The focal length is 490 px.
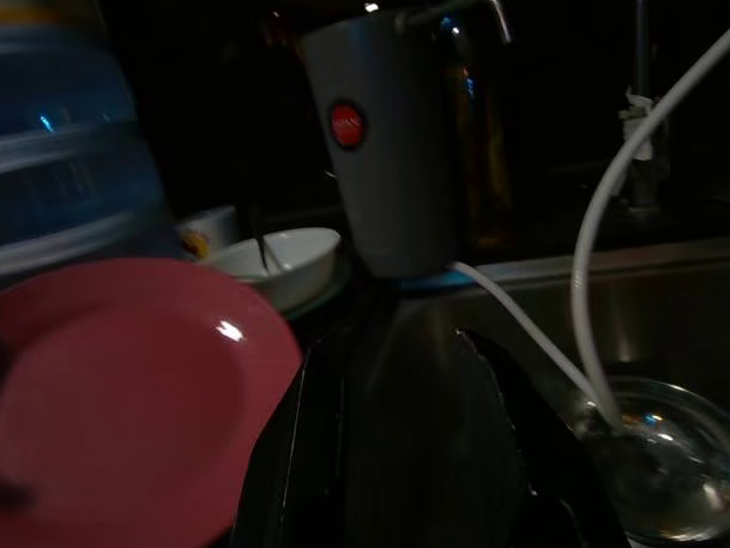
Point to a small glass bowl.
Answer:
(663,470)

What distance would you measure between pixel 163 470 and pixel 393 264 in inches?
12.44

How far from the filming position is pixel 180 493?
218 mm

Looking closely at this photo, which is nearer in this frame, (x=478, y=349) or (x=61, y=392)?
(x=478, y=349)

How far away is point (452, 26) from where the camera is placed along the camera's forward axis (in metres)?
0.47

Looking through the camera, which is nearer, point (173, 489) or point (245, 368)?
point (173, 489)

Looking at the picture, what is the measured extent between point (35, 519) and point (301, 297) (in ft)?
0.90

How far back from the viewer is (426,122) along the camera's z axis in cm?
45.5

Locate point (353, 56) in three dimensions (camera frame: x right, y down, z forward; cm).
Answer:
(-1.0, -19.1, 42.6)

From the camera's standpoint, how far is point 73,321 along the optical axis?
288 mm

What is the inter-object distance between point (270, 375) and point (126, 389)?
0.08 m

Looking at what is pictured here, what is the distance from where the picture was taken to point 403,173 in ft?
1.51

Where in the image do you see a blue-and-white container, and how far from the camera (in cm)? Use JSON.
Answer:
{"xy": [52, 146], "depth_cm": 50.9}

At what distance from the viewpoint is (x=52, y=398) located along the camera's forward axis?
0.827ft

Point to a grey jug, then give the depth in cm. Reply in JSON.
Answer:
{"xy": [393, 146], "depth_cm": 45.1}

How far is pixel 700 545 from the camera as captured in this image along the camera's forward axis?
383mm

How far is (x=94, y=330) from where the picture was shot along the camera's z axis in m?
0.29

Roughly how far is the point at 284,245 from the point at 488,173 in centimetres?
23.7

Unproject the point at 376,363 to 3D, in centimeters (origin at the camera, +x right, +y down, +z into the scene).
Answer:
(1.0, 7.7, 41.9)

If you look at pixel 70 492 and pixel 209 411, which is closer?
pixel 70 492
